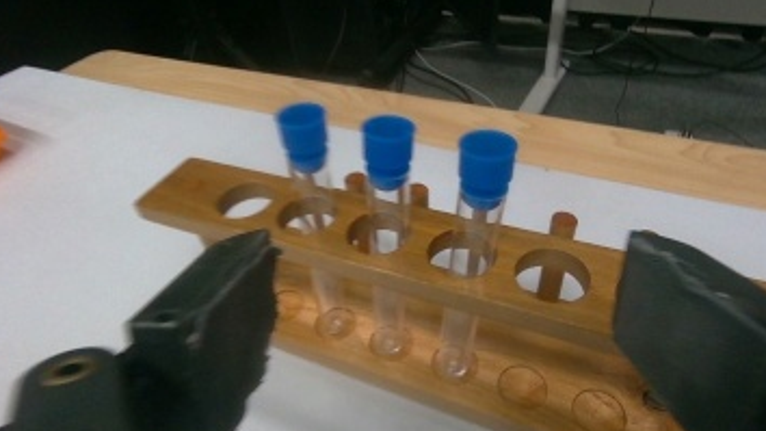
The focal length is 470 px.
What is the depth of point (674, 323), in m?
0.076
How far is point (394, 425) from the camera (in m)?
0.203
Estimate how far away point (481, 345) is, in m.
0.210
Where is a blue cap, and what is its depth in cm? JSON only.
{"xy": [386, 128], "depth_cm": 14.2}
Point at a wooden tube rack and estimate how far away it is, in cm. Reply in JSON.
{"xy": [555, 390], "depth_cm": 19.2}
